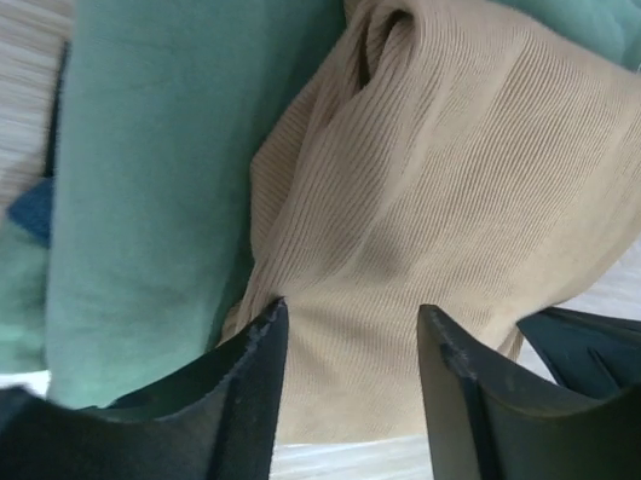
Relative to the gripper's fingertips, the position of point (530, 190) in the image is higher.
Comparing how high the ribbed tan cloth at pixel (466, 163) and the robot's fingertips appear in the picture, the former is higher.
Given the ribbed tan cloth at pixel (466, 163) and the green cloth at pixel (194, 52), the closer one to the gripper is the ribbed tan cloth.
